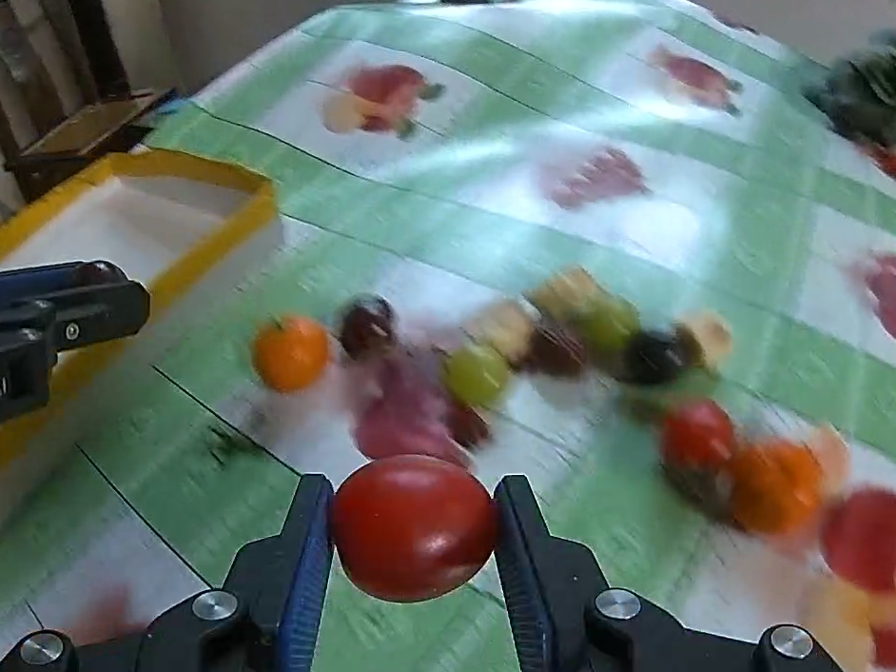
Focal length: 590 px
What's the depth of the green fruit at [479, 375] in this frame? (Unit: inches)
9.3 in.
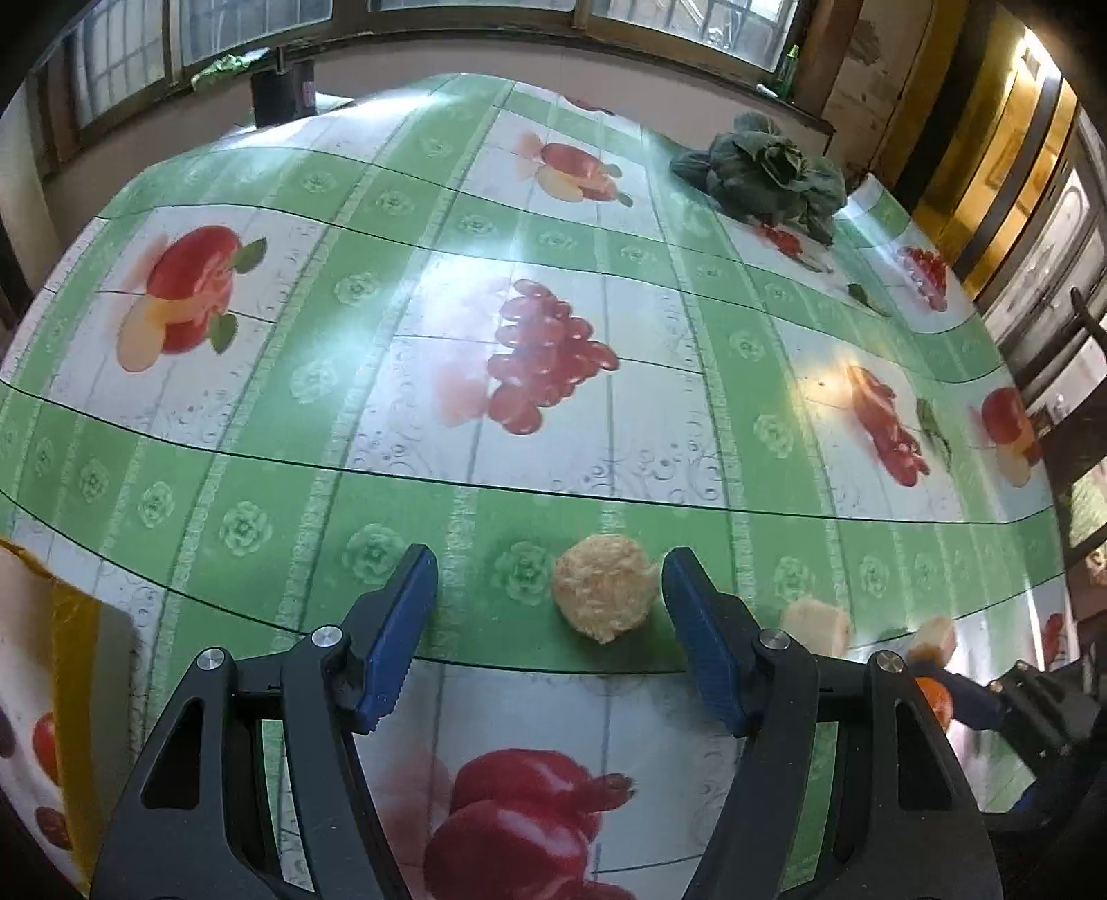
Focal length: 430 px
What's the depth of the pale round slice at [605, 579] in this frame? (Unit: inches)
4.7 in.
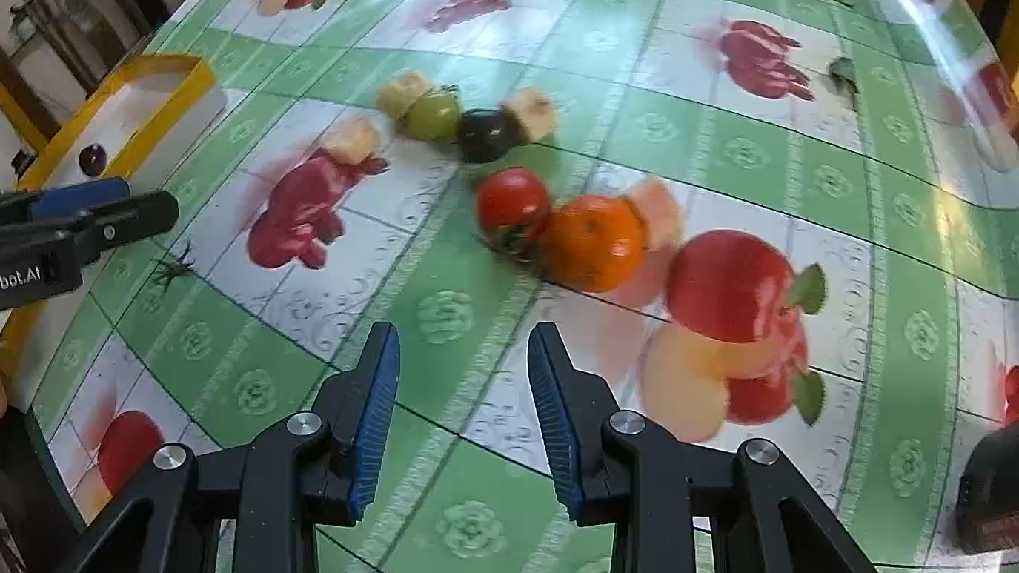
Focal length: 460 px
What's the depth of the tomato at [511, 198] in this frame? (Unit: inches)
6.8 in.
